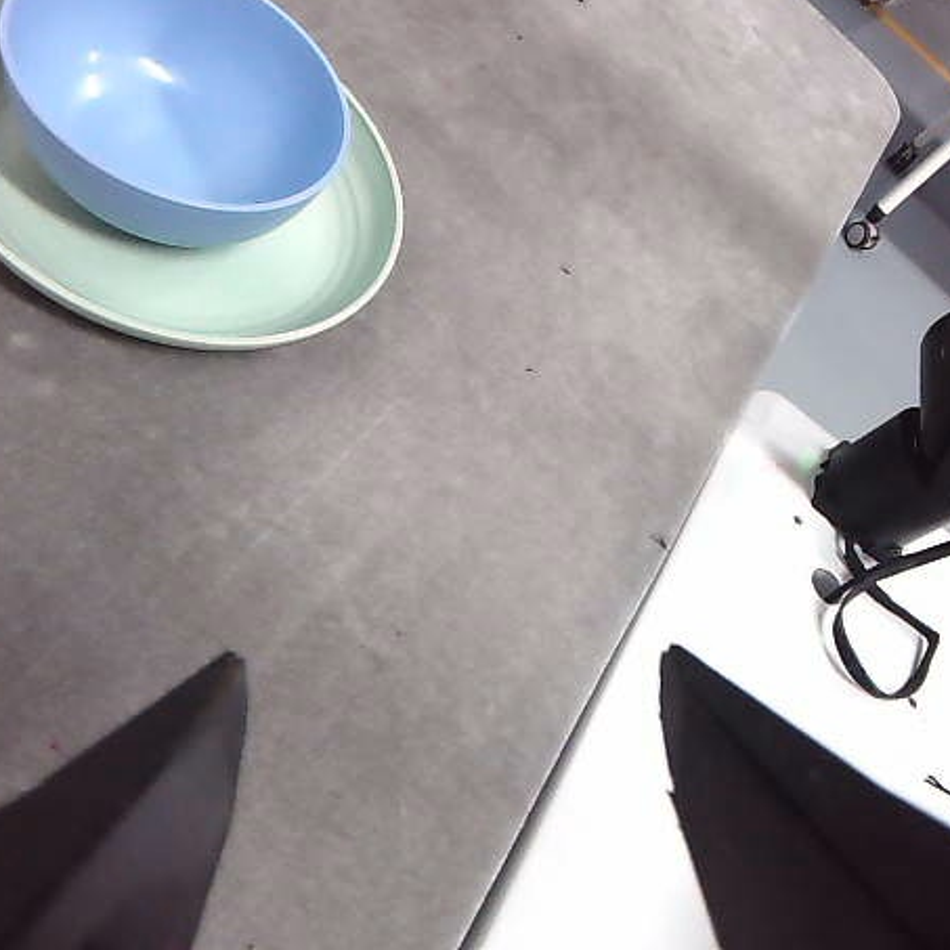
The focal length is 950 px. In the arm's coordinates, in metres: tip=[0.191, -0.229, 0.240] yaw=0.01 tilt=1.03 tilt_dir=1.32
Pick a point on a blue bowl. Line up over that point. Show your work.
Blue bowl: pixel (181, 110)
Going straight down, the gripper lands at: (172, 935)
Error right in the picture: about -0.057 m
Error up in the picture: about 0.331 m
Picture right, in the arm's axes = (cos(yaw), sin(yaw)) = (cos(0.01), sin(0.01)) = (1.000, 0.010)
Picture up, in the arm's axes = (-sin(yaw), cos(yaw)) = (-0.010, 1.000)
Move = error right * picture right + error up * picture up = -0.057 * (1.000, 0.010) + 0.331 * (-0.010, 1.000) = (-0.060, 0.330) m
New position = tip + move = (0.191, -0.229) + (-0.060, 0.330) = (0.131, 0.101) m
Distance to move = sqrt((-0.060)^2 + 0.330^2) = 0.335 m
Lined up to begin with (within 0.02 m)? 0.335 >= 0.02, so no
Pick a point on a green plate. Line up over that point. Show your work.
Green plate: pixel (279, 288)
Going straight down, the gripper lands at: (172, 935)
Error right in the picture: about 0.001 m
Error up in the picture: about 0.253 m
Picture right, in the arm's axes = (cos(yaw), sin(yaw)) = (cos(0.01), sin(0.01)) = (1.000, 0.010)
Picture up, in the arm's axes = (-sin(yaw), cos(yaw)) = (-0.010, 1.000)
Move = error right * picture right + error up * picture up = 0.001 * (1.000, 0.010) + 0.253 * (-0.010, 1.000) = (-0.002, 0.253) m
New position = tip + move = (0.191, -0.229) + (-0.002, 0.253) = (0.189, 0.024) m
Distance to move = sqrt((-0.002)^2 + 0.253^2) = 0.253 m
Lined up to begin with (within 0.02 m)? 0.253 >= 0.02, so no
